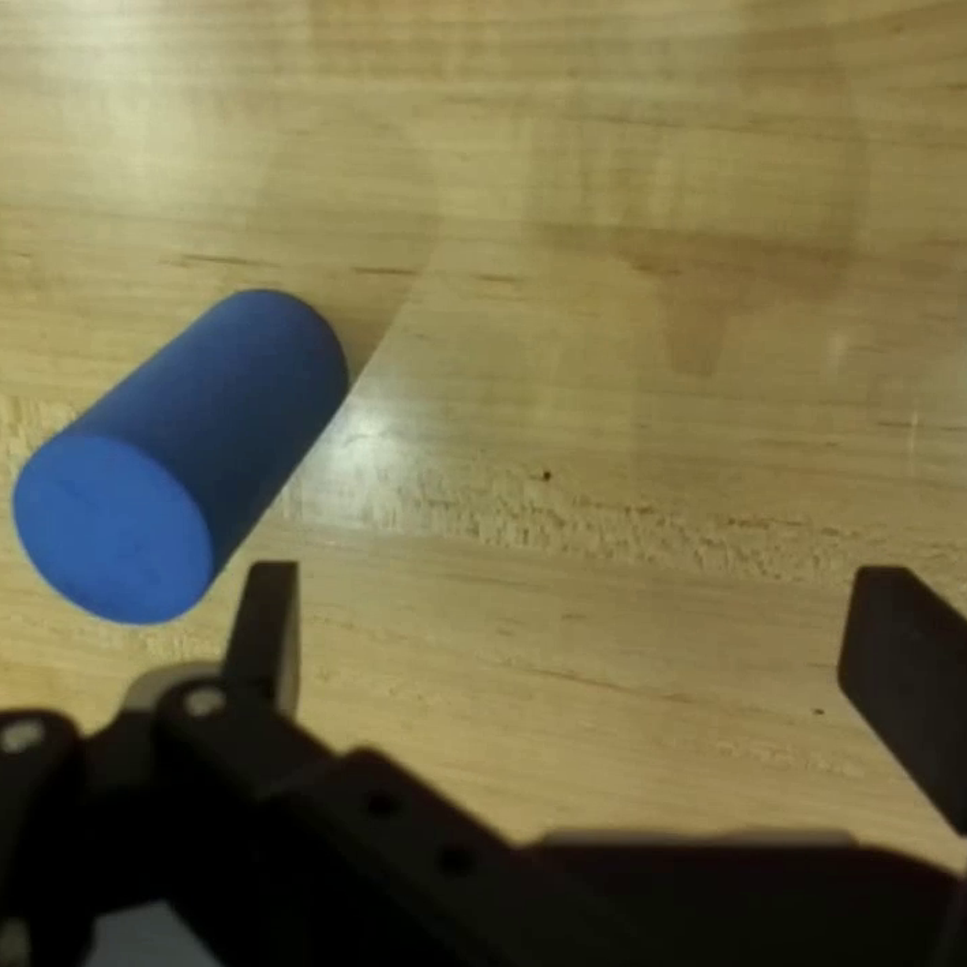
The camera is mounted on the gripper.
In reality, the blue cylinder is 33 mm wide.
The distance between the camera and the blue cylinder comes out to 159 mm.
